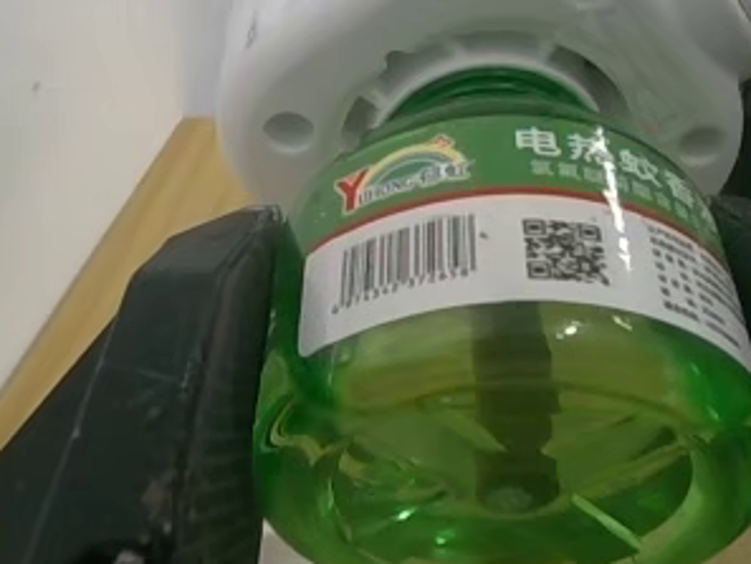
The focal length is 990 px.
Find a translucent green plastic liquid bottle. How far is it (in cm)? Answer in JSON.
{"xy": [512, 410], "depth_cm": 7.1}
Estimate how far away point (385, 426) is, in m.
0.074
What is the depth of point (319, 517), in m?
0.081
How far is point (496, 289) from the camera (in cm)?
7.0
